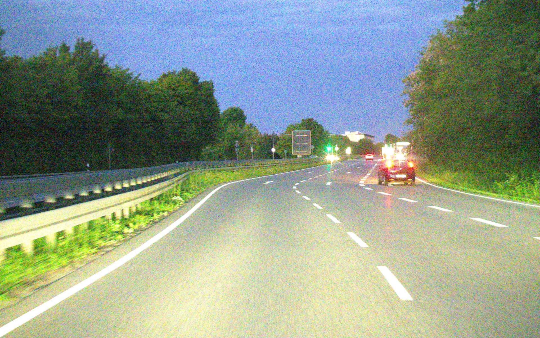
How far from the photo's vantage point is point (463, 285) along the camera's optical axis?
12.0 m

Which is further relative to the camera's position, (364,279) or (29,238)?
(364,279)

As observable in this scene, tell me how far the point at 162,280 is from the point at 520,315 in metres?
4.29

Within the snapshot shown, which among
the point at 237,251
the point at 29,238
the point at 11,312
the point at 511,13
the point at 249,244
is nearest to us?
the point at 11,312

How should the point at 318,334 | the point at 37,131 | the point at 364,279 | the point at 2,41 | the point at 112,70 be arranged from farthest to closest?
the point at 112,70 > the point at 37,131 > the point at 2,41 > the point at 364,279 > the point at 318,334

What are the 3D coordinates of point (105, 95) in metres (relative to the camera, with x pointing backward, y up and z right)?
(-78.19, 5.67, -13.17)

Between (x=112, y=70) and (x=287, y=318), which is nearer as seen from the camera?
(x=287, y=318)

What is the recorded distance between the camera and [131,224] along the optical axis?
2068cm

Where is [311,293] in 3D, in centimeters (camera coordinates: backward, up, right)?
(-1106, -146, 50)

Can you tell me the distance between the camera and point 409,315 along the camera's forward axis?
9.61 meters

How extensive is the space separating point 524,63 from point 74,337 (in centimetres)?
3567

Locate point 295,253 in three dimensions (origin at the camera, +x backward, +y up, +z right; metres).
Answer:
(-15.55, -1.40, 0.44)

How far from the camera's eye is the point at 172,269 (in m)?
12.9

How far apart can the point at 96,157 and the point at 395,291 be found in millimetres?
68061

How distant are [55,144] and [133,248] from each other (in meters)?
56.2

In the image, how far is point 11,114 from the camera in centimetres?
6008

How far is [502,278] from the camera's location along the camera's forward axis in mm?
12821

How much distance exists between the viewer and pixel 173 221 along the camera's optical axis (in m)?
22.1

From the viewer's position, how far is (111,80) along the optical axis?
78270 mm

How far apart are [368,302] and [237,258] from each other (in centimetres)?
438

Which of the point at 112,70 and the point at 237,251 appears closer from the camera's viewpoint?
the point at 237,251

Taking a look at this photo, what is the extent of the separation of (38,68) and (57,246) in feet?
184

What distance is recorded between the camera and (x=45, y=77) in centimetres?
6519
